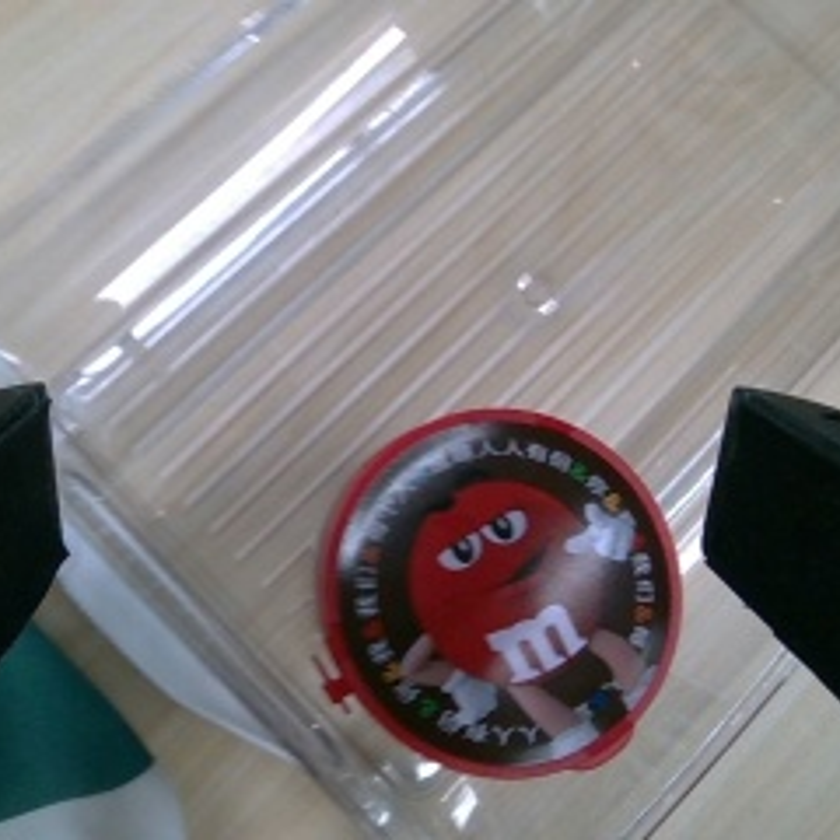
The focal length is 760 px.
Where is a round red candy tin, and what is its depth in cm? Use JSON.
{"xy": [502, 579], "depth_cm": 13.1}
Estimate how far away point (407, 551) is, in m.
0.133
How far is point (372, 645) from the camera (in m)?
0.130
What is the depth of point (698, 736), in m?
0.208
